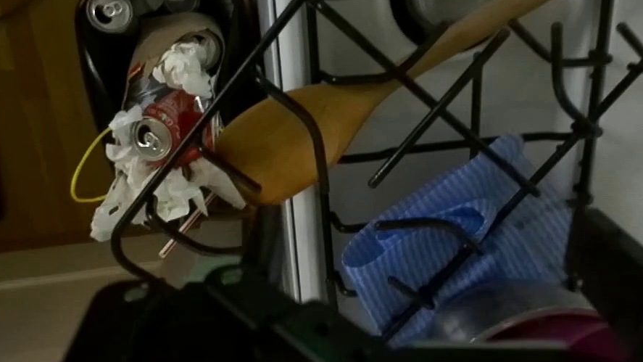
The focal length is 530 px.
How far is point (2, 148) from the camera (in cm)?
129.8
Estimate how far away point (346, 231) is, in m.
0.434
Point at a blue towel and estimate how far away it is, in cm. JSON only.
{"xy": [465, 196], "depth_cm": 40.3}
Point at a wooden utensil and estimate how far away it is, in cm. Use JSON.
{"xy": [264, 141], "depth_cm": 38.3}
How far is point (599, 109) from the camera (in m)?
0.419
